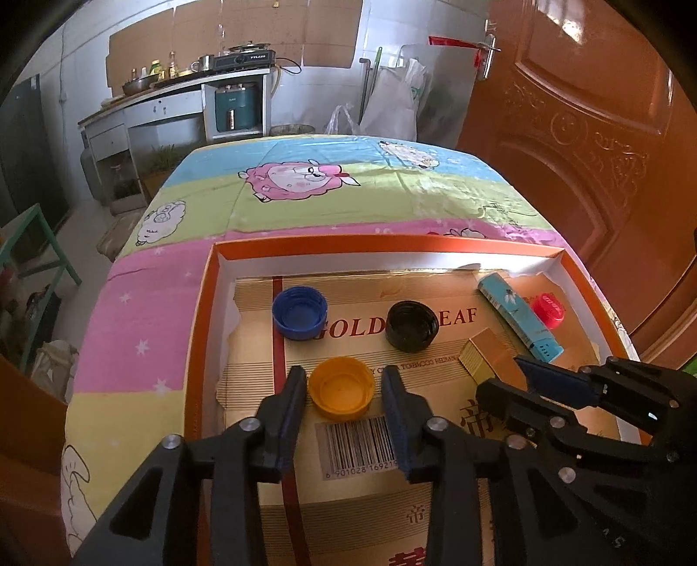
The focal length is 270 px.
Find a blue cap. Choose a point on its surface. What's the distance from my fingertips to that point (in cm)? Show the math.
Where the fingertips would meet: at (345, 374), depth ≈ 13.1 cm
Blue cap: at (299, 309), depth ≈ 14.9 cm
Forward = object depth - fingertip depth = 14.9 - 13.1 = 1.8 cm
Right of the fingertips ≈ -2.6 cm
Down from the fingertips ≈ -3.2 cm
Total distance = √(forward² + right² + down²) = √(1.8² + (-2.6)² + (-3.2)²) = 4.5 cm
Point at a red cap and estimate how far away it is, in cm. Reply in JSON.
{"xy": [545, 305], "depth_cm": 16.9}
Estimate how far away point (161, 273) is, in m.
0.166
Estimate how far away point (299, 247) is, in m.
0.157
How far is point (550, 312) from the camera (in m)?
0.165
